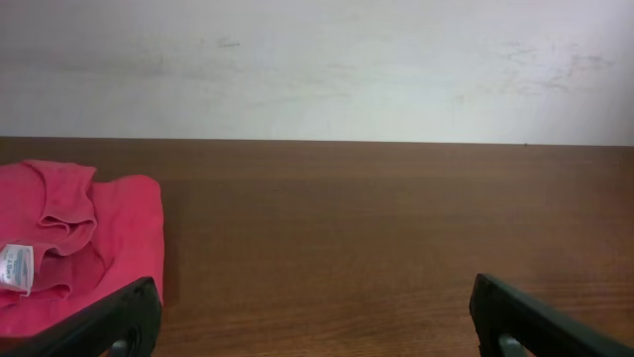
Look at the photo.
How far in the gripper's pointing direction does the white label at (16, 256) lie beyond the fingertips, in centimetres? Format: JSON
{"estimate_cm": 13}
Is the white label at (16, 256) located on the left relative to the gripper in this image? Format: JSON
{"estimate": true}
